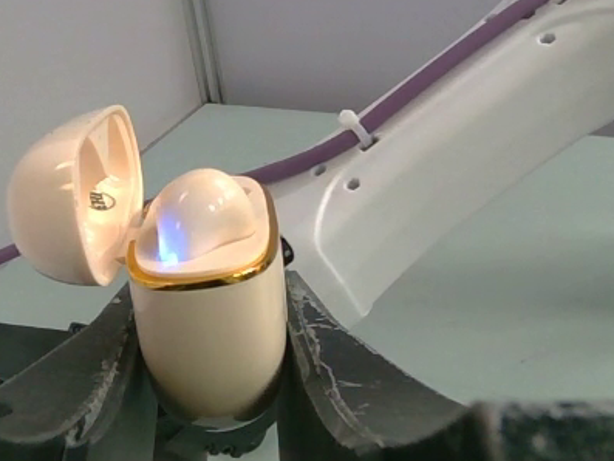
1. I want the one farther from the camera, the spot at (491, 129) or the spot at (81, 243).
The spot at (491, 129)
2. Depth to the spot at (245, 87), please. (Unit: inches)
40.9 inches
3. Could you check if the spot at (319, 438) is closer to the camera than 2 inches?
Nope
4. Estimate, in the real 3D scene, the distance from the spot at (491, 129) to the spot at (319, 438). (Unit: inches)
8.4 inches
5. The spot at (223, 78) is it farther from camera than the spot at (446, 299)?
Yep
6. Estimate depth: the spot at (268, 79). (Unit: inches)
39.9 inches
7. Compute the norm of the vector from the spot at (223, 78) to the spot at (268, 79). (Unit: inches)
3.2 inches
